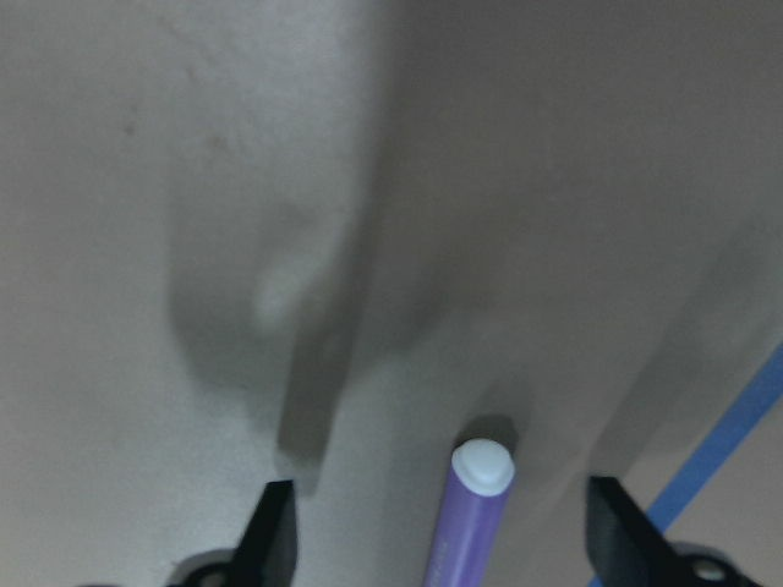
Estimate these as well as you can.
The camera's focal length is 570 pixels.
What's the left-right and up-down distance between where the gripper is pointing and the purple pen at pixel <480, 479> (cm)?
Right by 0.8 centimeters; up by 1.7 centimeters
